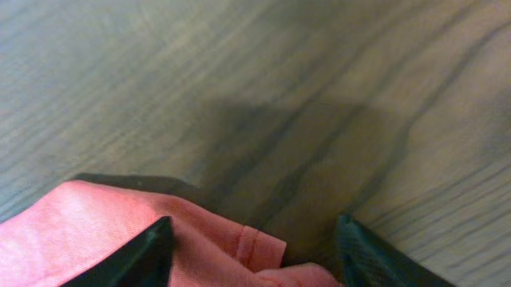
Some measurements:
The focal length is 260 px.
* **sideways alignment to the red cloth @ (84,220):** left by 7.7 centimeters
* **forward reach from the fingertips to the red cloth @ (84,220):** 1.9 centimeters
